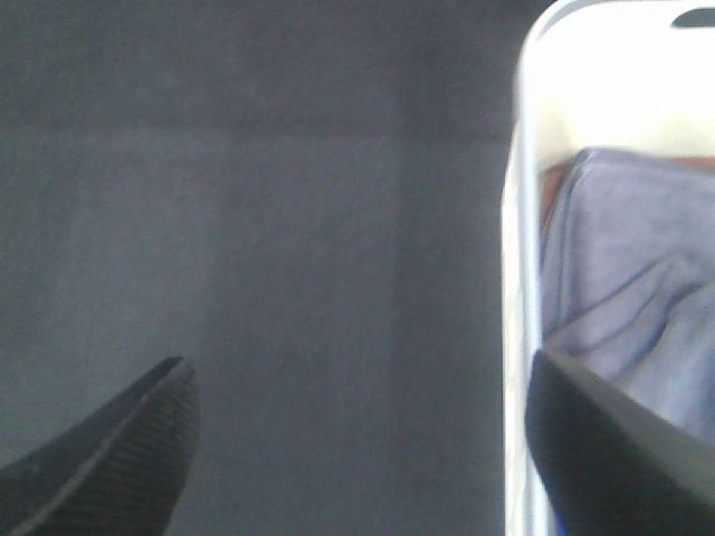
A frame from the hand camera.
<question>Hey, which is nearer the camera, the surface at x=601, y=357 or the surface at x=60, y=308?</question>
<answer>surface at x=601, y=357</answer>
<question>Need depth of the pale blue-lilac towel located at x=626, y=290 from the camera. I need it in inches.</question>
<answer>16.3</answer>
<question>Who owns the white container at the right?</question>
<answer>The photo can't show who owns it, so I can't tell.</answer>
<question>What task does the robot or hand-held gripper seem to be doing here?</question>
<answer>It may be handling the cloth at the right, but the photo doesn't make the task certain.</answer>
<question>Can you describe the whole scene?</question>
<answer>A dark grey, cloth-like surface fills most of the view, with two dark, blurry gripper fingers reaching in from the lower corners. At the right is part of a white container with a rounded corner, holding a crumpled greyish-purple cloth and something reddish-brown.</answer>
